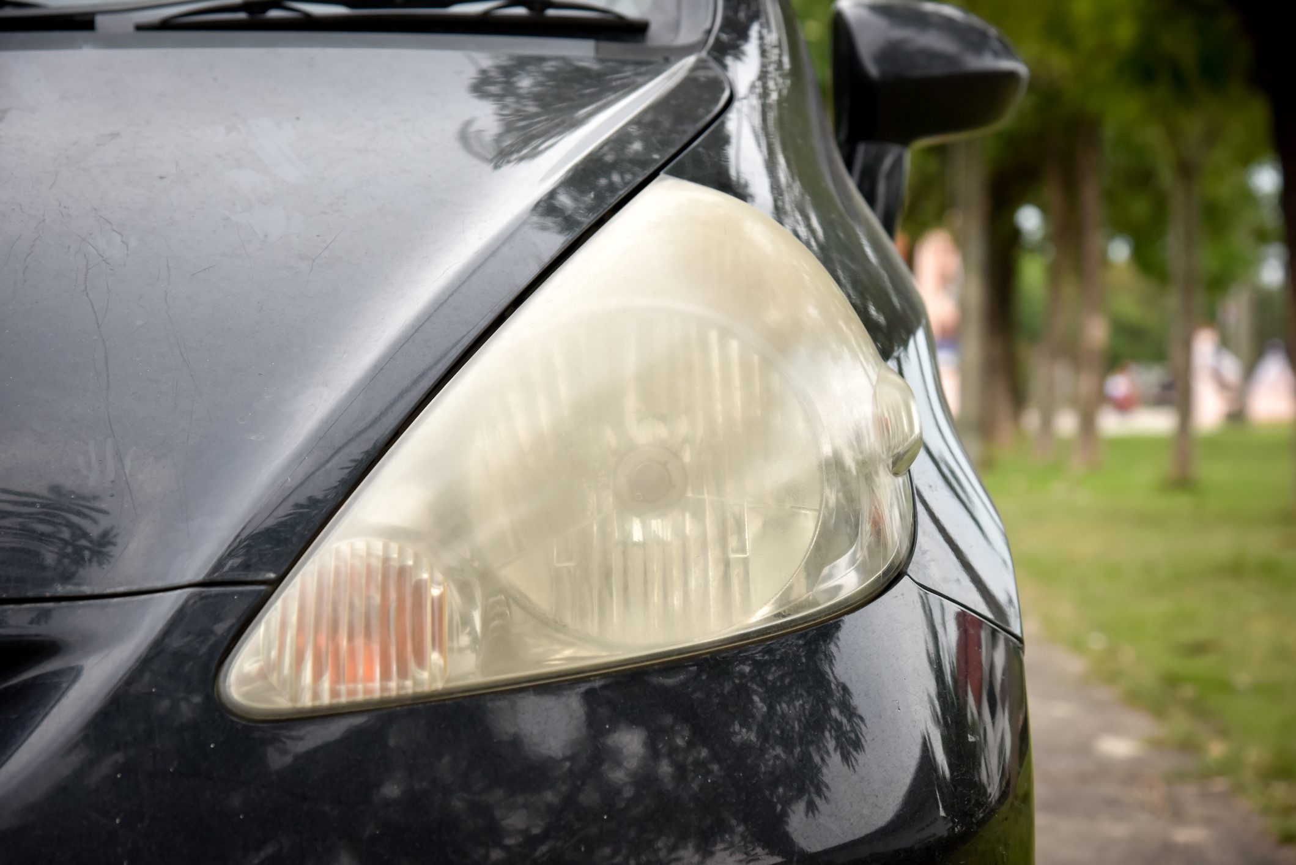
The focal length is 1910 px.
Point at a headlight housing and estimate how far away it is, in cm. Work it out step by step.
Location: (609, 479)
Edges: (225, 697), (863, 333)
Apparent size = √((863 - 225)² + (697 - 333)²) = 735 px
True size ≈ 48.0 cm
Distance = focal length · true size / apparent size = 1910 · 48.0 / 735 = 124.7 cm
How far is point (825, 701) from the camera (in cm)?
124.4
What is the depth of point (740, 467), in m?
1.253
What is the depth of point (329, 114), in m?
1.302
